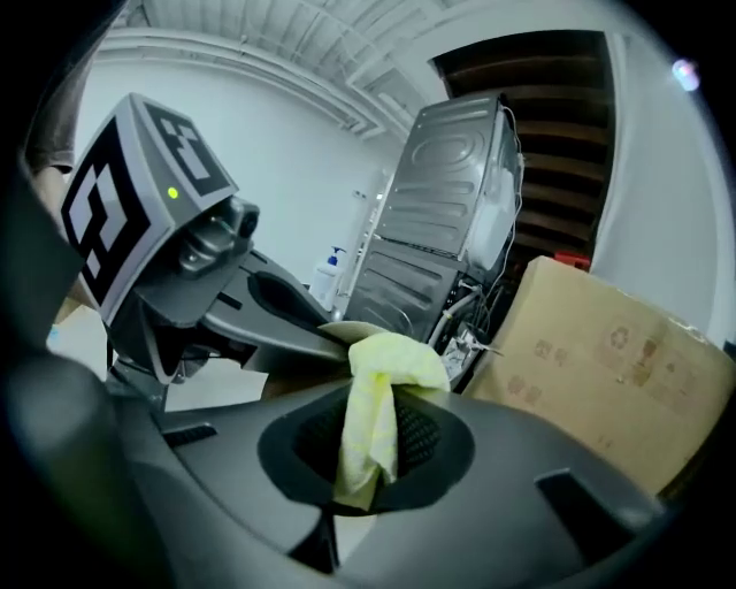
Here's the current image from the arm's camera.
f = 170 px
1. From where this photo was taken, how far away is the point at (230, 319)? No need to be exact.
7 cm.
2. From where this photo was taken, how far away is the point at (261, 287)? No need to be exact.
12 cm.
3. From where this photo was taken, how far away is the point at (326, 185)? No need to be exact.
186 cm.
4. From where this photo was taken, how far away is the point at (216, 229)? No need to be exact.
7 cm.
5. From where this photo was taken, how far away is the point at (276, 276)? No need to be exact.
13 cm.
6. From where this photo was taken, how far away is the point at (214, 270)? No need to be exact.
7 cm.
